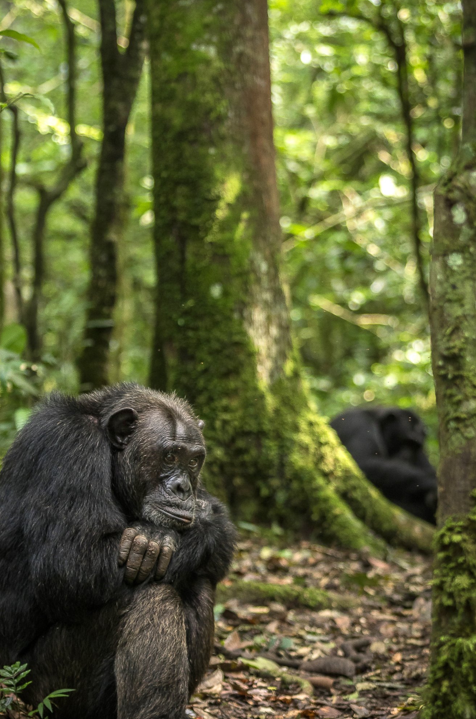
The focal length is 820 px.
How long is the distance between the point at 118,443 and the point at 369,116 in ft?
40.1

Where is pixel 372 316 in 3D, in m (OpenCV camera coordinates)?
(2.52, -0.81, 15.40)

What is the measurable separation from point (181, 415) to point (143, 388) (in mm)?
331

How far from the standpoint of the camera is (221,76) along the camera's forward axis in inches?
256

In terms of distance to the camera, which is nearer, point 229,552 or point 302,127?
point 229,552

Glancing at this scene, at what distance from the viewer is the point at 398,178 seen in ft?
49.8

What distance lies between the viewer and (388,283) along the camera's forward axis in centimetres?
1474

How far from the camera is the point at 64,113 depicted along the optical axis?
17.1 meters

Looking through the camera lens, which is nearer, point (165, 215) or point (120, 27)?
point (165, 215)

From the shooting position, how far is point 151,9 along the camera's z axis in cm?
687

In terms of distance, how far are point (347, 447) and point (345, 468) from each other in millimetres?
2978

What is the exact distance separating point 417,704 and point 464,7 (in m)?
3.00

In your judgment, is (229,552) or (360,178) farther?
(360,178)

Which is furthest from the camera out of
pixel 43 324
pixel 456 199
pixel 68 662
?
pixel 43 324

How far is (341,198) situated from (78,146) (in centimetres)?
743

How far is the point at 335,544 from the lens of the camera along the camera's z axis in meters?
6.60

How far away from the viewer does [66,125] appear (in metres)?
11.5

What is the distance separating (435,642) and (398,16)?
942 centimetres

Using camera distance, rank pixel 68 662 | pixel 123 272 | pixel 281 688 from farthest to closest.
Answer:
1. pixel 123 272
2. pixel 281 688
3. pixel 68 662

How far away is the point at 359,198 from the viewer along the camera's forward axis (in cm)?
1501

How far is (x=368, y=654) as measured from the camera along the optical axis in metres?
5.16

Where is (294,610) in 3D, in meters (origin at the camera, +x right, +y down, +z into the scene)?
(0.39, 1.73, 5.71)

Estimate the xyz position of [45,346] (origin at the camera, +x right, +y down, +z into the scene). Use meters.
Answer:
(-3.10, -0.20, 13.20)
